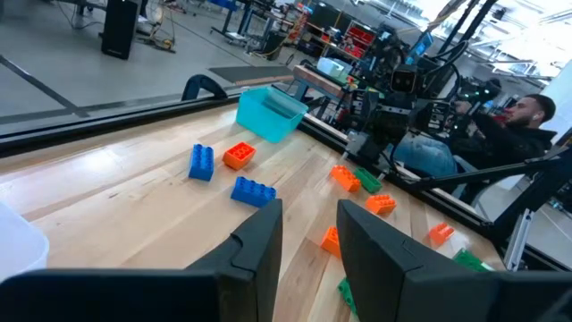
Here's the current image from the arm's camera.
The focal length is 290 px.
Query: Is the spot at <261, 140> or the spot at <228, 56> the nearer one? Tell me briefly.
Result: Looks like the spot at <261, 140>.
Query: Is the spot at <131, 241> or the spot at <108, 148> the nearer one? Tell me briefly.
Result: Looks like the spot at <131, 241>.
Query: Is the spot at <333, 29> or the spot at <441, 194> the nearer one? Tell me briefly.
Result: Looks like the spot at <441, 194>.
